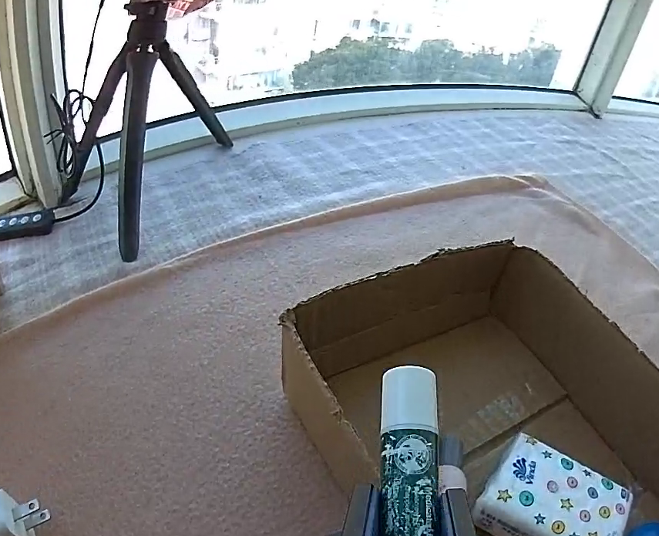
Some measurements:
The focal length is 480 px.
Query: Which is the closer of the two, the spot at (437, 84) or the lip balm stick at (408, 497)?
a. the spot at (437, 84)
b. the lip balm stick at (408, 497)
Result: b. the lip balm stick at (408, 497)
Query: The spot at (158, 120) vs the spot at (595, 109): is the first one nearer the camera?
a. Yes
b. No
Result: a. Yes
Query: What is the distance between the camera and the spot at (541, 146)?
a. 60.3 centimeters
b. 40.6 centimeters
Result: a. 60.3 centimeters
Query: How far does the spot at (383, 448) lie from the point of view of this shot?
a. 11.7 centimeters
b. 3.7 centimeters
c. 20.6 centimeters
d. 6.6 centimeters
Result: a. 11.7 centimeters
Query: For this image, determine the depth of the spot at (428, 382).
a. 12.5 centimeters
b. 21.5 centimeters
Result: a. 12.5 centimeters
